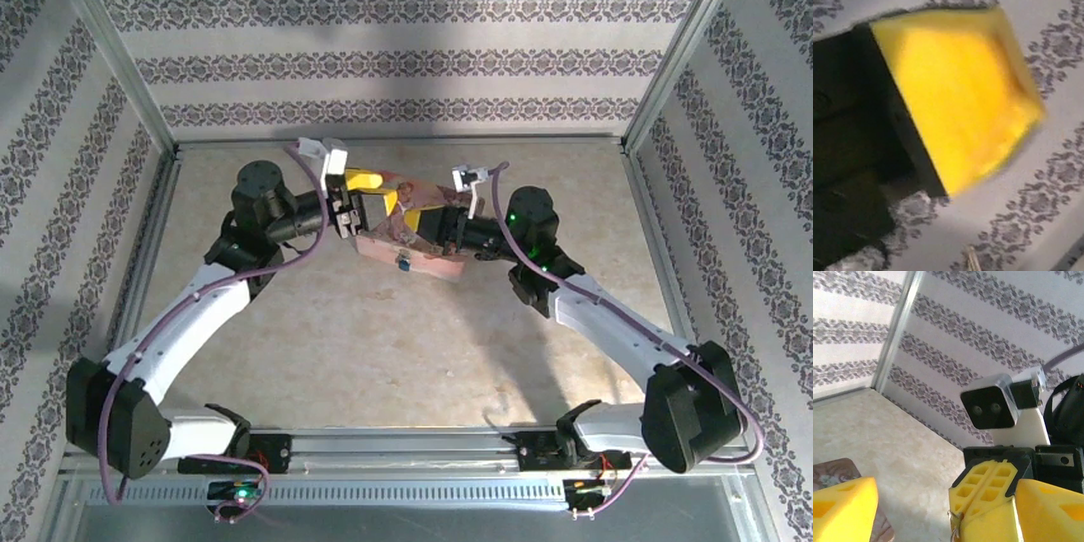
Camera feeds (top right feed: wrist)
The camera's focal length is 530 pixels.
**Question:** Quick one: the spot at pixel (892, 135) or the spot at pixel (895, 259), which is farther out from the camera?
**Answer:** The spot at pixel (895, 259)

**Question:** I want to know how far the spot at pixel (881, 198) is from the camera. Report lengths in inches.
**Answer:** 7.1 inches

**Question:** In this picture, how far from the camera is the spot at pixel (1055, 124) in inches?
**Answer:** 29.3 inches

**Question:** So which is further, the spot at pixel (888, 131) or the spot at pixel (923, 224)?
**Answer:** The spot at pixel (923, 224)

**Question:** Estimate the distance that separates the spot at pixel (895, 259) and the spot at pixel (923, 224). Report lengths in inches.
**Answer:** 2.5 inches

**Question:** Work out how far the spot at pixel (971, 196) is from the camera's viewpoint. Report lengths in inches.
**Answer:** 29.1 inches

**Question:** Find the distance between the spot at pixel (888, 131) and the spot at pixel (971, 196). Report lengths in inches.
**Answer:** 22.0 inches

